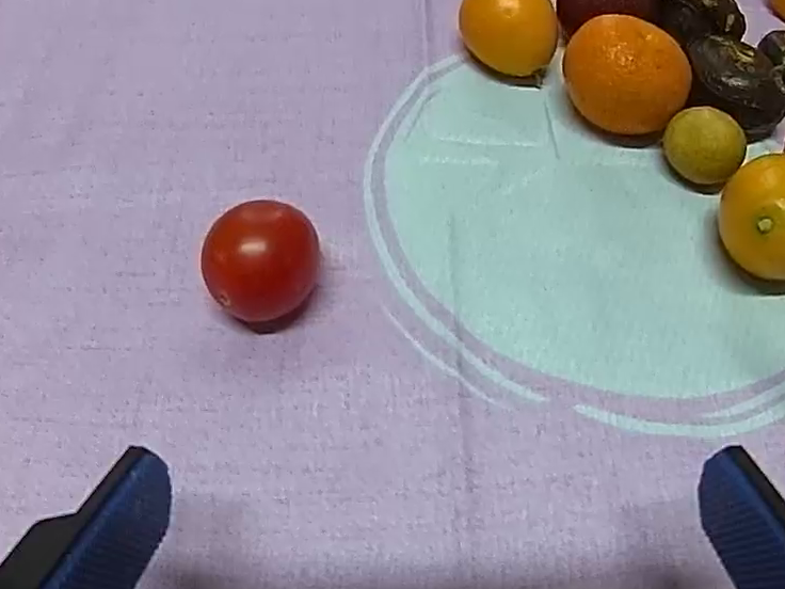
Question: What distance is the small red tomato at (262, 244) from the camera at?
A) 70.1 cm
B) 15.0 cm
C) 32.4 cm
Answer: B

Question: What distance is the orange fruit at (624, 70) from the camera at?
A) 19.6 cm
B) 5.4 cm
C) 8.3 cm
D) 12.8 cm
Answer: A

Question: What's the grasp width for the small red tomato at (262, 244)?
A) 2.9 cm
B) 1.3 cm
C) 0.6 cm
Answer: A

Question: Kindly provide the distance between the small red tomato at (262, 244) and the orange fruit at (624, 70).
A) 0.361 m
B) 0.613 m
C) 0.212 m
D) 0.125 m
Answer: D

